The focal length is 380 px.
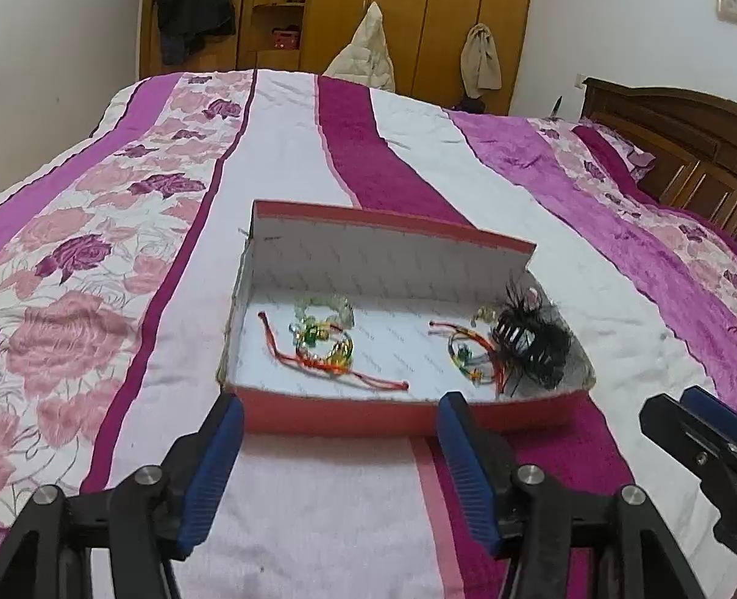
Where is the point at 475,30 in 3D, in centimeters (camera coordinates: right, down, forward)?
(78.9, -186.1, 204.0)

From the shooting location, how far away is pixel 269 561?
153 millimetres

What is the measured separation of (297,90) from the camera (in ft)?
3.347

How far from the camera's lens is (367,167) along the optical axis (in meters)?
0.698

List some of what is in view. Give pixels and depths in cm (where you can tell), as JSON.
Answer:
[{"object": "shallow red box", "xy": [343, 417], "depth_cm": 20.8}, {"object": "wooden headboard", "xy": [709, 152]}, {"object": "black feathered hair clip", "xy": [532, 341], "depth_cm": 28.6}]

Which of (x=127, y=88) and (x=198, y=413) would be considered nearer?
(x=198, y=413)

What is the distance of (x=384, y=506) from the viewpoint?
193 millimetres

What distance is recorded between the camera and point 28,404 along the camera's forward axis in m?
0.175

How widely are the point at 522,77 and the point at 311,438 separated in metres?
2.917

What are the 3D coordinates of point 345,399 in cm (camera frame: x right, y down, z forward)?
(-1.2, 5.4, 19.7)

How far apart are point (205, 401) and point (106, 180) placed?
47.9cm

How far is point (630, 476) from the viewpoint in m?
0.226

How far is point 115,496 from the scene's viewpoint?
0.191ft

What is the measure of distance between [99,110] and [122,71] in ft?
1.511

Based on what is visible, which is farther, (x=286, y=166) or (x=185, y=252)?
(x=286, y=166)

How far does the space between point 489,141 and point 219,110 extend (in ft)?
2.660

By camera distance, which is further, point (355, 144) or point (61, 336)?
point (355, 144)

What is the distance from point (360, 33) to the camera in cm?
194.9
